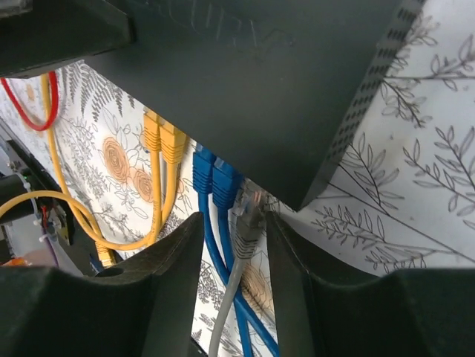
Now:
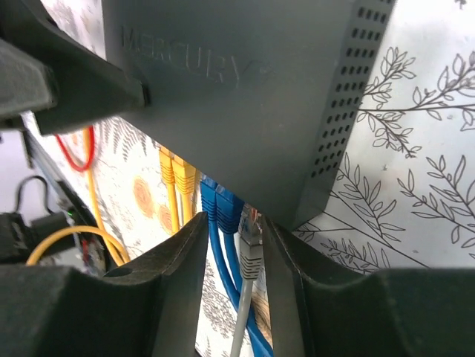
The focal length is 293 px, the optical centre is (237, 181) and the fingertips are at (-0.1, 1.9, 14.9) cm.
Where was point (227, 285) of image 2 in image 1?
[215, 258]
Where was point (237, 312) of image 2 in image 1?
[225, 285]
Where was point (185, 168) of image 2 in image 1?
[176, 136]
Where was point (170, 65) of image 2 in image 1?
[169, 19]
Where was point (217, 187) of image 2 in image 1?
[215, 161]
